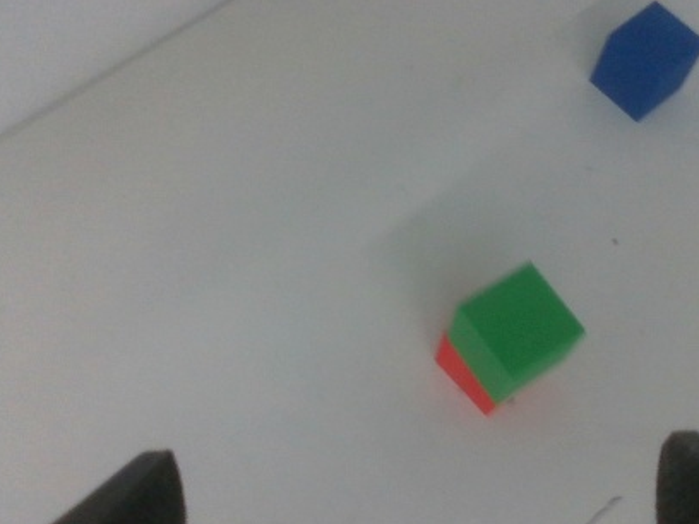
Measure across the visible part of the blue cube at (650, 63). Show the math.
Actual size ~ 6.5 cm
Endpoints: (614, 31), (678, 88)
Apparent size = sqrt((678 - 614)**2 + (88 - 31)**2) = 86 px
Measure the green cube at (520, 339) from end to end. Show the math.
Actual size ~ 5.4 cm
Endpoints: (484, 289), (543, 372)
Apparent size = sqrt((543 - 484)**2 + (372 - 289)**2) = 102 px
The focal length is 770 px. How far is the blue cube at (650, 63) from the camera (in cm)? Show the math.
Depth = focal length * actual size / apparent size = 770 * 6.5 / 86 = 58.2 cm
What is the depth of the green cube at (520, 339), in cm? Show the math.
Depth = focal length * actual size / apparent size = 770 * 5.4 / 102 = 40.8 cm
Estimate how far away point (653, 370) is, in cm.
50.5
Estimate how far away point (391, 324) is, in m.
0.515
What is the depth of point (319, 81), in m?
0.602
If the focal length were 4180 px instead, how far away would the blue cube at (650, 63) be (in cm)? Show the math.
Depth = focal length * actual size / apparent size = 4180 * 6.5 / 86 = 315.9 cm
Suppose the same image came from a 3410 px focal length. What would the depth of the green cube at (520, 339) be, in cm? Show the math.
Depth = focal length * actual size / apparent size = 3410 * 5.4 / 102 = 180.5 cm
